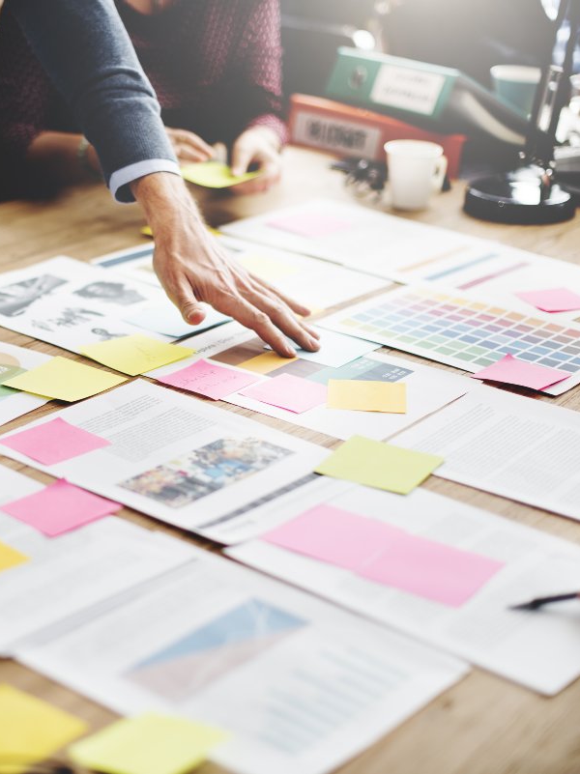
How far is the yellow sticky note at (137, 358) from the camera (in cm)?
136.8
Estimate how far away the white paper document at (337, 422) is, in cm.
126.1
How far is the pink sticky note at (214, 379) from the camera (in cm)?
130.4
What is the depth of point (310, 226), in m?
1.853
